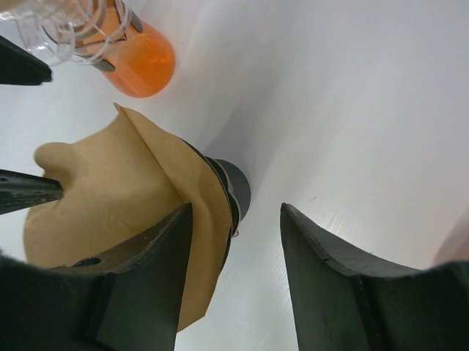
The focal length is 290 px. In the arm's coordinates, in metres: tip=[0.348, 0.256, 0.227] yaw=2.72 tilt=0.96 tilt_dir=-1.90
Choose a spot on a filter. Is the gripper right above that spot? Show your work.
Filter: pixel (110, 189)
Going straight down, the gripper lands at: (260, 201)
Gap right in the image ≈ -0.062 m
Gap up in the image ≈ 0.011 m
Image right, in the arm's axes = (cos(yaw), sin(yaw)) = (cos(2.72), sin(2.72)) = (-0.912, 0.409)
Image up, in the arm's axes = (-sin(yaw), cos(yaw)) = (-0.409, -0.912)
Move = gap right × image right + gap up × image up = -0.062 × (-0.912, 0.409) + 0.011 × (-0.409, -0.912) = (0.052, -0.035) m
Target = tip + move = (0.348, 0.256) + (0.052, -0.035) = (0.400, 0.221) m
Length of the move = √(0.052² + (-0.035)²) = 0.063 m
Lined up (within 0.02 m)? 0.063 ≥ 0.02, so no
